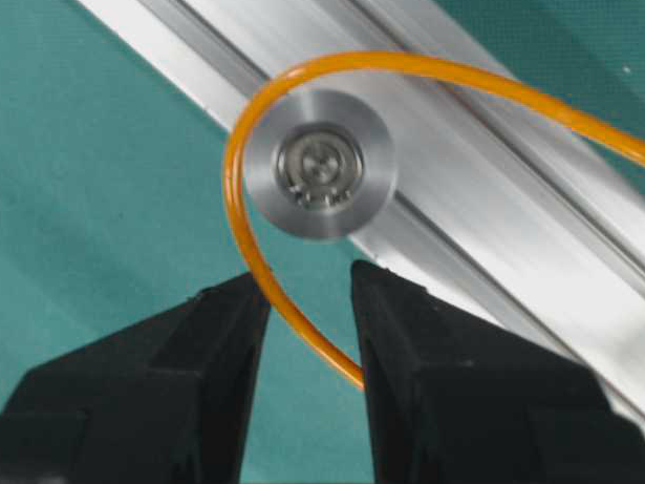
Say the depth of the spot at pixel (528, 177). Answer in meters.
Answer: The estimated depth of the spot at pixel (528, 177) from the camera is 0.18 m.
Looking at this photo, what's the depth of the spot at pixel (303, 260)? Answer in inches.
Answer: The spot at pixel (303, 260) sits 8 in from the camera.
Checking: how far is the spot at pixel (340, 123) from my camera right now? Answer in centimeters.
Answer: From where the picture was taken, the spot at pixel (340, 123) is about 14 cm away.
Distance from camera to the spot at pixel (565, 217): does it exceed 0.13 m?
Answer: yes
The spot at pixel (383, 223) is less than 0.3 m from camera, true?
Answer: yes
